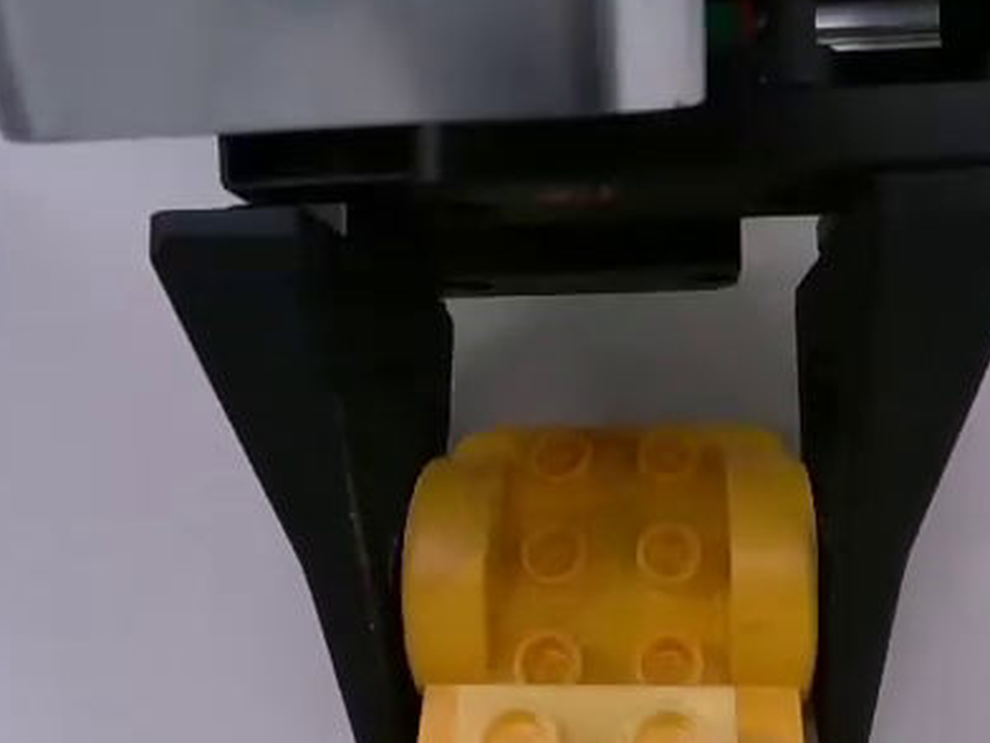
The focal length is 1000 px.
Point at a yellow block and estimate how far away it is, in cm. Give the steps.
Pixel: (597, 559)
Edge pixels: (405, 553), (814, 561)
Size in pixels = √((814 - 405)² + (561 - 553)²) = 409 px
True size ≈ 5.0 cm
Depth = focal length × true size / size in pixels = 1000 × 5.0 / 409 = 12.2 cm
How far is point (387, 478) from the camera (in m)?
0.124
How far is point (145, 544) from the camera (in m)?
0.173
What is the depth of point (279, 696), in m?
0.157
